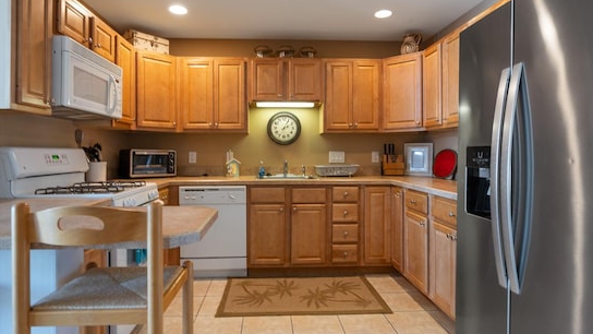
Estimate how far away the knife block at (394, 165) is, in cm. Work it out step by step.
Edges: (381, 165), (404, 165)
Physical size ~ 25.5 cm
Apparent size = 404 - 381 = 23 px
Focal length ~ 330 px
Depth = focal length * physical size / apparent size = 330 * 25.5 / 23 = 365.9 cm
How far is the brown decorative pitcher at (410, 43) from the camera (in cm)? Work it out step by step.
Edges: (400, 44), (420, 44)
Physical size ~ 19.6 cm
Apparent size = 420 - 400 = 20 px
Depth = focal length * physical size / apparent size = 330 * 19.6 / 20 = 323.4 cm
